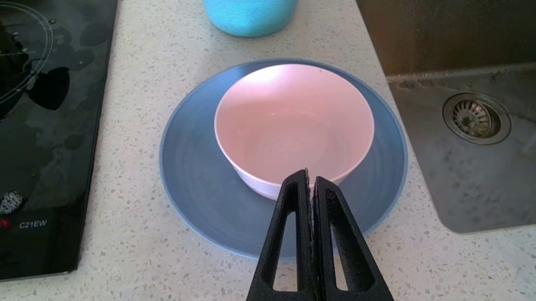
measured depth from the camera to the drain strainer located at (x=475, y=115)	60.1 cm
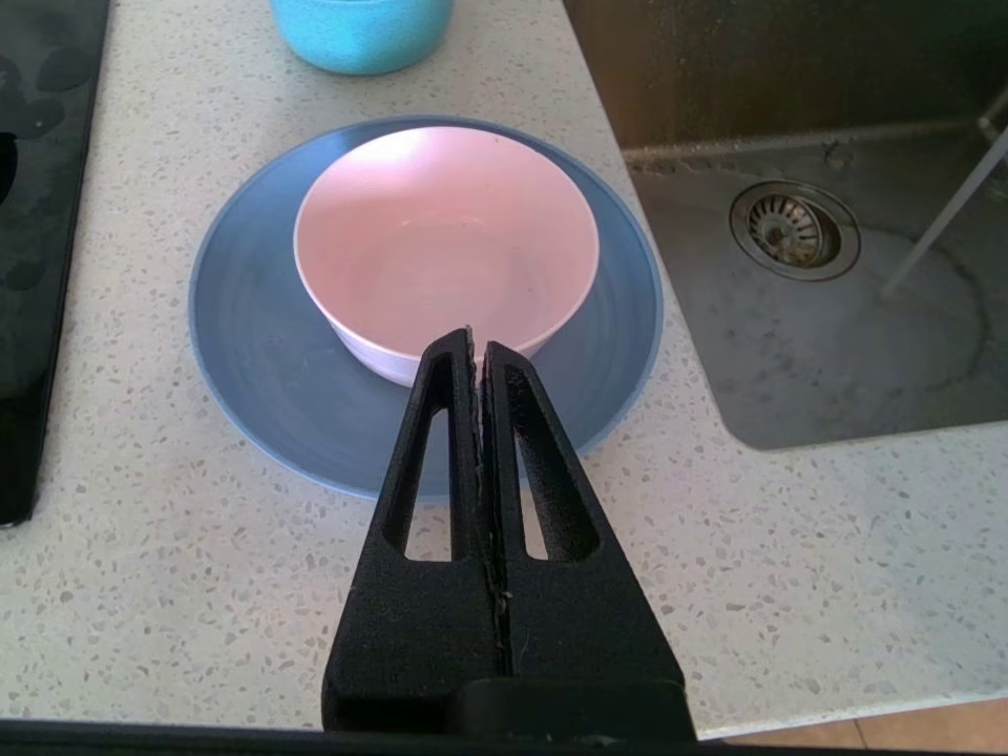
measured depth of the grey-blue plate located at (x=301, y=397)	26.2 cm
